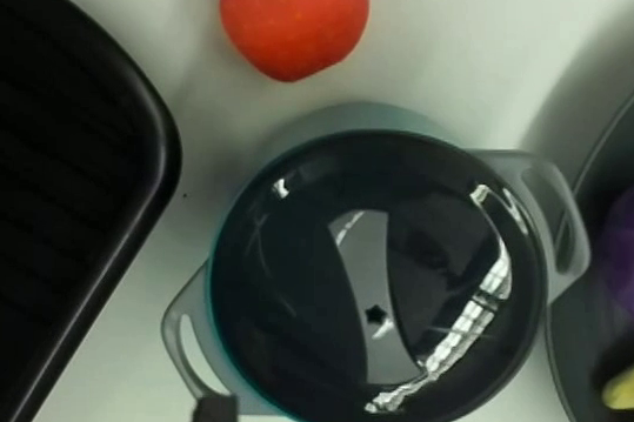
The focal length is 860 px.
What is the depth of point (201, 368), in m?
0.314
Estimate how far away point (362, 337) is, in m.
0.288
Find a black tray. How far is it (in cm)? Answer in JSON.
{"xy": [14, 359], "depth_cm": 40.0}
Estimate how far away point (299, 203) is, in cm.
27.9
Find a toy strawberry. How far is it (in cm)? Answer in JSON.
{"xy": [297, 2], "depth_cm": 29.5}
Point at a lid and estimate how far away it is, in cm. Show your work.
Location: (309, 290)
Opposite edges: (212, 315), (533, 251)
Apparent size = √((533 - 212)² + (315 - 251)²) = 327 px
Physical size ≈ 11.1 cm
Distance = focal length · physical size / apparent size = 860 · 11.1 / 327 = 29.2 cm
